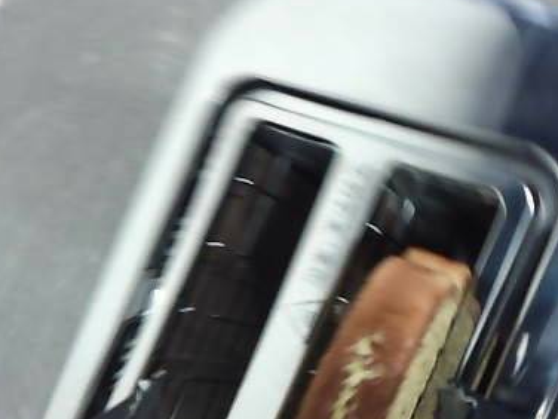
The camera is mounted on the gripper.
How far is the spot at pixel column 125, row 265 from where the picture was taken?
Close to 9.7 in.

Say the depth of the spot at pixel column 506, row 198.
Somewhere near 7.4 in.

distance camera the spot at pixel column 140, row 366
I'd estimate 9.3 in.

